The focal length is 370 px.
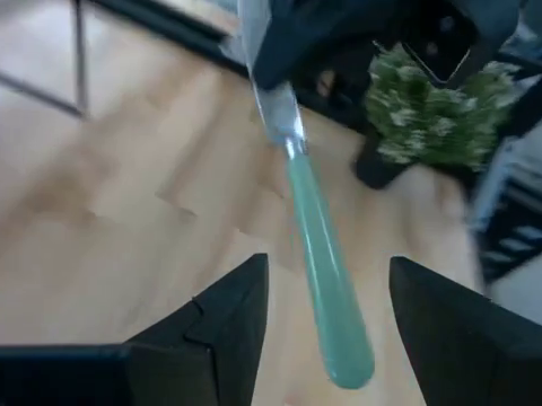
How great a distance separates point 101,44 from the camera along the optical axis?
502mm

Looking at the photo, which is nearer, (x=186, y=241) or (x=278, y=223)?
(x=186, y=241)

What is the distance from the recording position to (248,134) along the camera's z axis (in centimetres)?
48.8

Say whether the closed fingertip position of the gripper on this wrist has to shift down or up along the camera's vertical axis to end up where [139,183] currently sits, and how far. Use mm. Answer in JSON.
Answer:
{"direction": "up", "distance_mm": 40}

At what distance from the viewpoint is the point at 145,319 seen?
11.75 inches

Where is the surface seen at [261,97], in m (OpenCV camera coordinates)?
(-0.004, -0.052, 0.181)

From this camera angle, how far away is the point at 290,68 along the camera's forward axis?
0.582 ft

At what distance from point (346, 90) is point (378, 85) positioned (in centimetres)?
14.2

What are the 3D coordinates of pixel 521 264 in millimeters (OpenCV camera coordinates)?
(495, 122, 683)

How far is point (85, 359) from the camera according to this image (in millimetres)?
36

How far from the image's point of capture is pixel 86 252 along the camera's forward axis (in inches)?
12.54

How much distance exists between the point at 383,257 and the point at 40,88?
0.432 m

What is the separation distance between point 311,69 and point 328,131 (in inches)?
14.76

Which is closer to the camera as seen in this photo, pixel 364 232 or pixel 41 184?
pixel 41 184

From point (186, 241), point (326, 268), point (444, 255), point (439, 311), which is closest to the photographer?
point (439, 311)

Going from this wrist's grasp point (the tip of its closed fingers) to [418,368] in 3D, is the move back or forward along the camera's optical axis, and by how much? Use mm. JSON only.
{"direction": "back", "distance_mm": 24}

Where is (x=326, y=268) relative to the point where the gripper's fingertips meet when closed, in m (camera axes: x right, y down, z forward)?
(0.004, 0.005, 0.031)

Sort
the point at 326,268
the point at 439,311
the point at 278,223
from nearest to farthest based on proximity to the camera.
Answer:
the point at 439,311 < the point at 326,268 < the point at 278,223

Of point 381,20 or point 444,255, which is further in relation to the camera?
point 444,255

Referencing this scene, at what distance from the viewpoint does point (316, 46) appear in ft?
0.589

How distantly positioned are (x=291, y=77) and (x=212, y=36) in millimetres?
462

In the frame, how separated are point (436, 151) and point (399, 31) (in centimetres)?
20.3

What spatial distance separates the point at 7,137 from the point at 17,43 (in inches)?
6.25

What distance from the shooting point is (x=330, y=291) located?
136mm

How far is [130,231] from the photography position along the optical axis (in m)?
0.343

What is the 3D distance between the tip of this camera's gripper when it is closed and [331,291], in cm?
3.1

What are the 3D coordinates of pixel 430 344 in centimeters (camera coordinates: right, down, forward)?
(3.6, 3.2, 7.8)
